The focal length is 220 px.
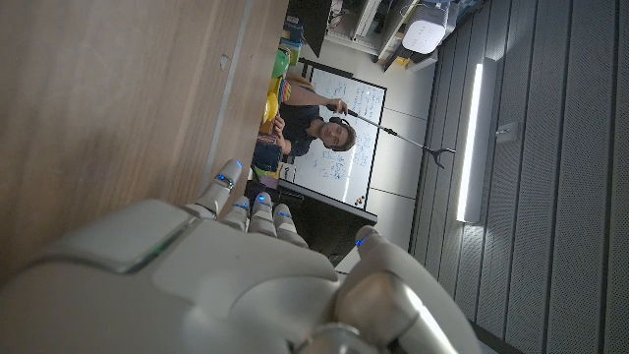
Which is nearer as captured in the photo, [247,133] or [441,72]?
[247,133]

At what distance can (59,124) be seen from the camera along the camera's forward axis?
0.095 m

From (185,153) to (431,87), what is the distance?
9.661 feet

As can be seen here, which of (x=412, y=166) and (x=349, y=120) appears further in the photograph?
(x=412, y=166)

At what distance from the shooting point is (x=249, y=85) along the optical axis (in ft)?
1.221

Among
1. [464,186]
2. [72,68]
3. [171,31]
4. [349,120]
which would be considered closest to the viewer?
[72,68]

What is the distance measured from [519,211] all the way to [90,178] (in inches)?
74.42

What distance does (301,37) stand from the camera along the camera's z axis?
81.2cm

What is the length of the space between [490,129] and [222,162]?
6.732ft

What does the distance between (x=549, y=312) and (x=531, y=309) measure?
0.281ft

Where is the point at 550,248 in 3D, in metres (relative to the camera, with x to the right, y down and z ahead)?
(1.284, 0.325, 1.163)

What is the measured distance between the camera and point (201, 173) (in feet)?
0.843

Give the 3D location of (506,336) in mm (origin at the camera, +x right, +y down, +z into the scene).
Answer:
(1157, 841, 1283)

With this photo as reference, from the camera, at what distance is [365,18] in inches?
80.20

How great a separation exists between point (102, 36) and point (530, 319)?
1849mm

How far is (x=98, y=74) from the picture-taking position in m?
0.108

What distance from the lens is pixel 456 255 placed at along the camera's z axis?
1.747 meters

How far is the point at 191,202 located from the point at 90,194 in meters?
0.127

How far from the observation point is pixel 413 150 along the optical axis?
96.27 inches

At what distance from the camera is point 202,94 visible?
218 mm

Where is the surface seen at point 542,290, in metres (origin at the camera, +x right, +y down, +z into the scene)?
(1.239, 0.535, 1.164)

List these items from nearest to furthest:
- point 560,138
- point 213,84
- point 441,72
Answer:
point 213,84 < point 560,138 < point 441,72

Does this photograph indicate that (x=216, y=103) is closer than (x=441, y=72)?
Yes
